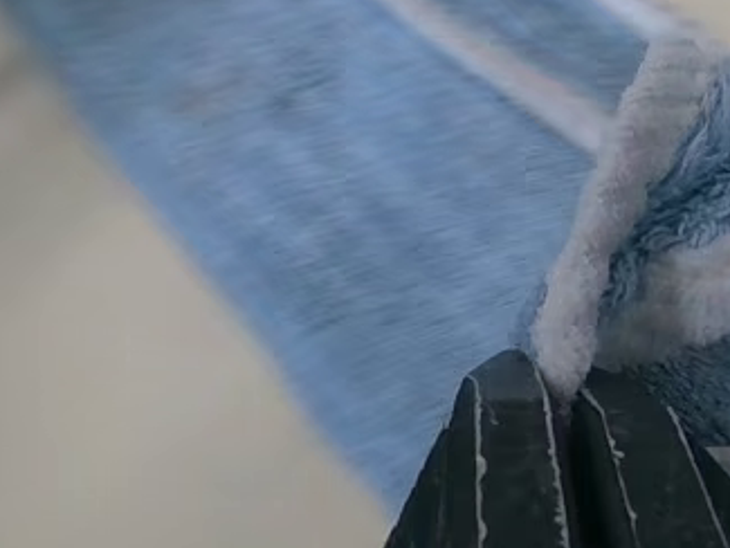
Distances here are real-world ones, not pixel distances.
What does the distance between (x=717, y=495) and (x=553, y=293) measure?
0.101 ft

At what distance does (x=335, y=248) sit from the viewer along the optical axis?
15.0 centimetres

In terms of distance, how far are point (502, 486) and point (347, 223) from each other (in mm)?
89

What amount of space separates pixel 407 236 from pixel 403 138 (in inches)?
0.84

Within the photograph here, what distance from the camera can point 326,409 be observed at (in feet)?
0.455

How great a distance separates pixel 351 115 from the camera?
6.49 inches

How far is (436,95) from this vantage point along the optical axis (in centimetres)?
16.0

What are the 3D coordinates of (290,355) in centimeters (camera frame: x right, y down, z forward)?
(-1.2, 1.3, 14.6)

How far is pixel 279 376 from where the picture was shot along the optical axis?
0.146m

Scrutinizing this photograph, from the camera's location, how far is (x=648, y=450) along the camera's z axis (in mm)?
71

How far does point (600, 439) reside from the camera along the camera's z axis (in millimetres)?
74

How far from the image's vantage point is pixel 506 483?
0.222ft

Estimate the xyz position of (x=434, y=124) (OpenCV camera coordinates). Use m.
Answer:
(0.012, -0.026, 0.156)

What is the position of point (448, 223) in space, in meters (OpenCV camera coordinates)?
(0.014, -0.008, 0.143)

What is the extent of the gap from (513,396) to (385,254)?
69 mm

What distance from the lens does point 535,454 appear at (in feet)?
0.231
